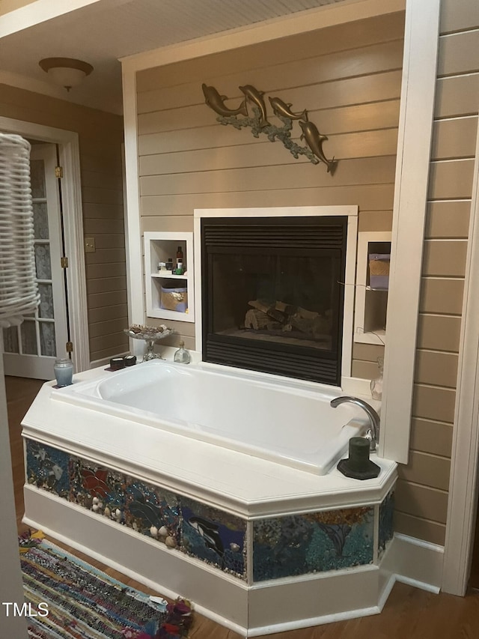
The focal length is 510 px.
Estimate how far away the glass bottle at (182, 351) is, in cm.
308.2
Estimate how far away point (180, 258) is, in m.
3.142
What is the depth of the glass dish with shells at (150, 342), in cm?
311.5
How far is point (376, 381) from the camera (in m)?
2.308
